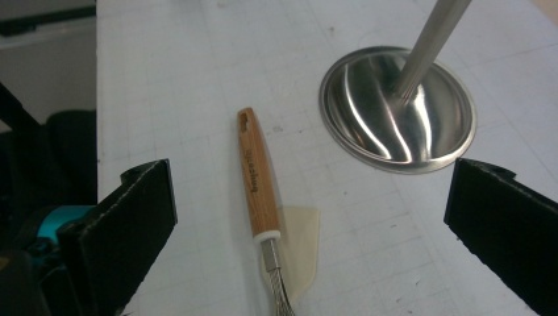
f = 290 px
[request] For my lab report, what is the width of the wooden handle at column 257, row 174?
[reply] About 20 mm.
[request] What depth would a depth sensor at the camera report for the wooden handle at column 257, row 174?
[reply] About 219 mm.
